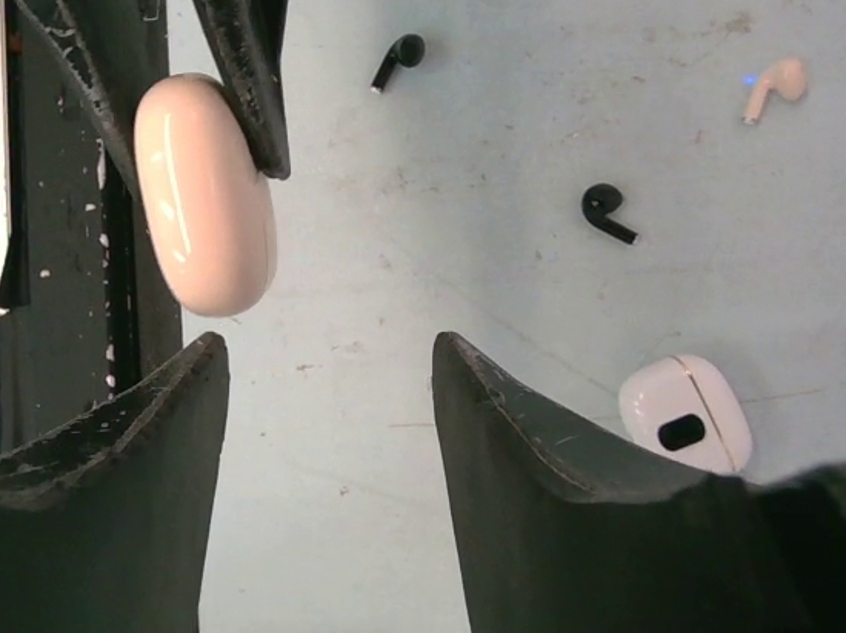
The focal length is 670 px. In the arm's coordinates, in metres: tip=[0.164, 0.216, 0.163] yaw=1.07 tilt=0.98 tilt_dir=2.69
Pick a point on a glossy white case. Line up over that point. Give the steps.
Glossy white case: at (685, 415)
Spot straight below the gripper: (356, 334)
Gap right in the picture ~ 0.135 m
Gap up in the picture ~ -0.033 m
Picture right, in the arm's axes = (cos(yaw), sin(yaw)) = (cos(1.07), sin(1.07)) = (0.480, 0.877)
Picture up, in the arm's axes = (-sin(yaw), cos(yaw)) = (-0.877, 0.480)
Move = gap right * picture right + gap up * picture up = 0.135 * (0.480, 0.877) + (-0.033) * (-0.877, 0.480) = (0.094, 0.103) m
Target = tip + move = (0.164, 0.216) + (0.094, 0.103) = (0.258, 0.319) m
Length of the move = sqrt(0.094**2 + 0.103**2) = 0.139 m
Lined up before moving (within 0.02 m)? 0.139 >= 0.02, so no
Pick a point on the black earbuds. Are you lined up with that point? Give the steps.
Black earbuds: at (608, 209)
Spot straight below the gripper: (356, 334)
Gap right in the picture ~ 0.112 m
Gap up in the picture ~ 0.054 m
Picture right, in the arm's axes = (cos(yaw), sin(yaw)) = (cos(1.07), sin(1.07)) = (0.480, 0.877)
Picture up, in the arm's axes = (-sin(yaw), cos(yaw)) = (-0.877, 0.480)
Move = gap right * picture right + gap up * picture up = 0.112 * (0.480, 0.877) + 0.054 * (-0.877, 0.480) = (0.006, 0.124) m
Target = tip + move = (0.164, 0.216) + (0.006, 0.124) = (0.170, 0.340) m
Length of the move = sqrt(0.006**2 + 0.124**2) = 0.124 m
Lined up (within 0.02 m)? 0.124 >= 0.02, so no
